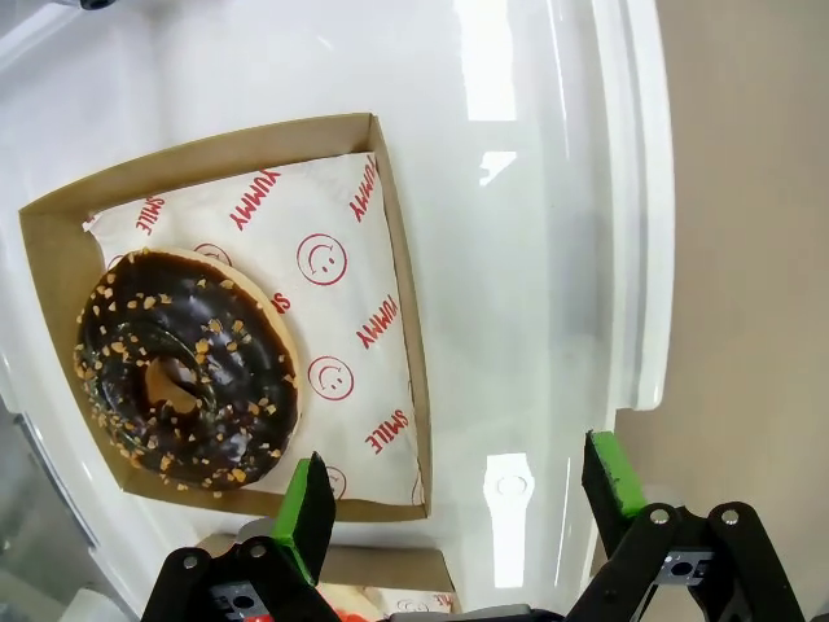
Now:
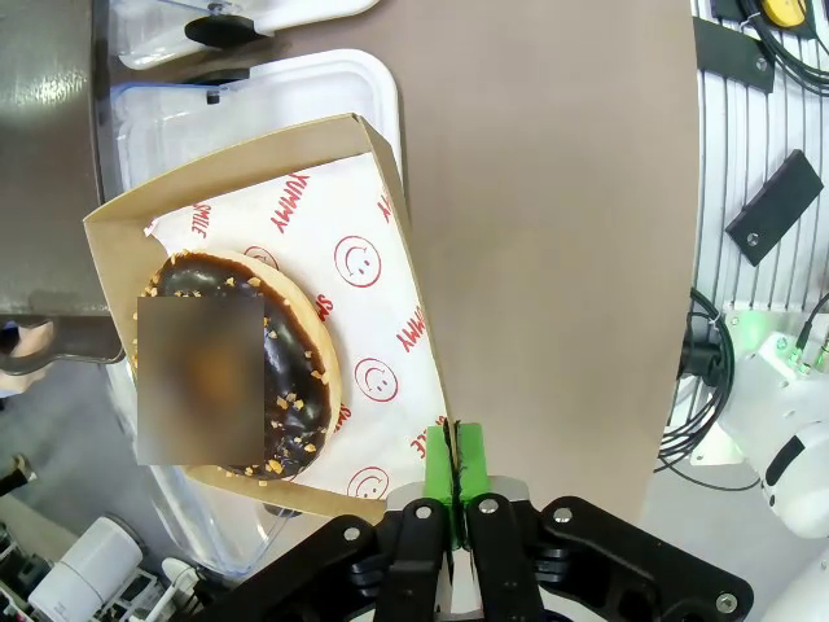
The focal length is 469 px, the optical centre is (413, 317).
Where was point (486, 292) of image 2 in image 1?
[750, 420]
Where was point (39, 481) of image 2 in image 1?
[13, 553]
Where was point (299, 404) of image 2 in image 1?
moved
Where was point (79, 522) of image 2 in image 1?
[61, 594]
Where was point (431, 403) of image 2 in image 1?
moved
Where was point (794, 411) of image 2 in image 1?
out of view
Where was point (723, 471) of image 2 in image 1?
out of view
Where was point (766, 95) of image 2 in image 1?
out of view
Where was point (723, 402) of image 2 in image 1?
out of view
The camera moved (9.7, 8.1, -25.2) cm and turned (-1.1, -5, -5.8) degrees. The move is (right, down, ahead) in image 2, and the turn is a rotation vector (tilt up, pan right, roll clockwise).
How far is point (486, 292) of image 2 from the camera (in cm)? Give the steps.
Same point in image 1: (750, 420)
Lens distortion: too large to triangulate
Depth by eye ≈ 40.8 cm
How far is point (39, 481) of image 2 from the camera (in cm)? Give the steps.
Same point in image 1: (13, 553)
Lens distortion: too large to triangulate
Depth by eye ≈ 261.0 cm
